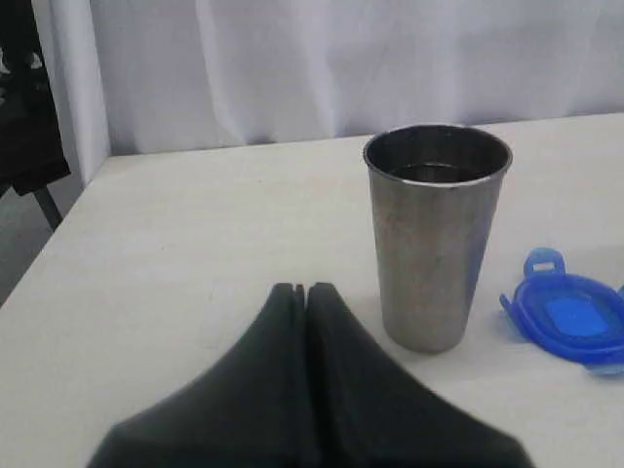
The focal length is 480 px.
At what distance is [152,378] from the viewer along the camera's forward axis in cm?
34.5

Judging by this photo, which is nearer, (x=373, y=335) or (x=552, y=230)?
(x=373, y=335)

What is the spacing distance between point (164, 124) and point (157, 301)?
32.6 centimetres

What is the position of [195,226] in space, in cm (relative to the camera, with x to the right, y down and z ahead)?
(-12.1, 1.5, 51.0)

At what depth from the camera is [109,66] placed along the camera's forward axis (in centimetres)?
62.0

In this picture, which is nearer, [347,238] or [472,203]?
[472,203]

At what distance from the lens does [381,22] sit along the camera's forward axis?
2.018 ft

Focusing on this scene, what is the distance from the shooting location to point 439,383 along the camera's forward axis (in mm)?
322

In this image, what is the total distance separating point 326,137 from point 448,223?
1.386 feet

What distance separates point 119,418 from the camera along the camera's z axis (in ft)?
1.05

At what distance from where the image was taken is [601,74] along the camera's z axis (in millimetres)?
665

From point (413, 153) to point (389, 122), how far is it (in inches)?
14.01

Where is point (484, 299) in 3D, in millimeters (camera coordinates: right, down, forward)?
(138, 70, 383)

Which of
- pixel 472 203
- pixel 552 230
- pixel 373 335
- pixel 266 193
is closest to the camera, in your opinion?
pixel 472 203

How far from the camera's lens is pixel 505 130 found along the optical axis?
644 mm

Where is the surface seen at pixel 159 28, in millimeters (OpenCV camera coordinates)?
(-185, -226, 597)

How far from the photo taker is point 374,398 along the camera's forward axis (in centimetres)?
6.6

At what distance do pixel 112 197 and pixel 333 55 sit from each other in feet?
1.09

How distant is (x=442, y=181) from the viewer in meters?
0.35

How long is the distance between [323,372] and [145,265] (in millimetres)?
416

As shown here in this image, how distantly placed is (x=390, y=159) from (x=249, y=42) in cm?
35.1

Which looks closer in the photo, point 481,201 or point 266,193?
point 481,201

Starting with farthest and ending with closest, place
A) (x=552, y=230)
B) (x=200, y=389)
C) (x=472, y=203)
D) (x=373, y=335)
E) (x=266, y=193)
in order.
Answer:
1. (x=266, y=193)
2. (x=552, y=230)
3. (x=373, y=335)
4. (x=472, y=203)
5. (x=200, y=389)
